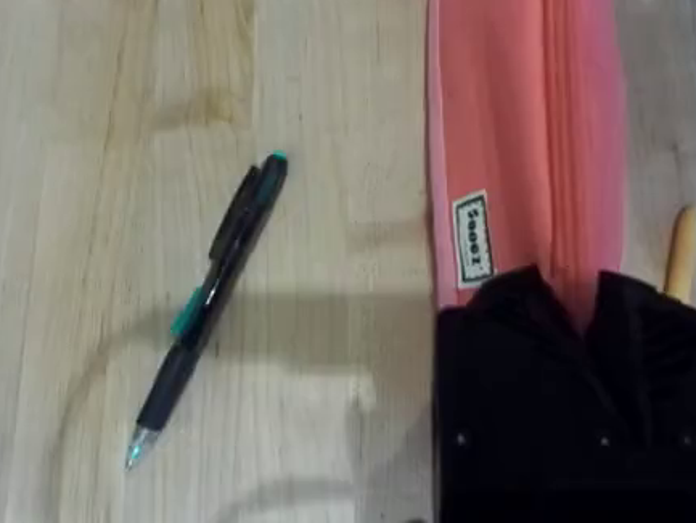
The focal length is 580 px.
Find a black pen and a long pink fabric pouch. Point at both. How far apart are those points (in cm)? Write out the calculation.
Black pen: at (261, 185), depth: about 26.5 cm
Long pink fabric pouch: at (526, 79), depth: about 20.2 cm
Difference in the image plane: about 11.3 cm
Depth difference = 26.5 - 20.2 = 6.3 cm
Distance = sqrt(difference in the image plane^2 + depth difference^2) = sqrt(11.3^2 + 6.3^2) = 12.9 cm
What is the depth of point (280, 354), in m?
0.258
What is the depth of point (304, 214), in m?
0.272
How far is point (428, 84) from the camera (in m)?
0.291
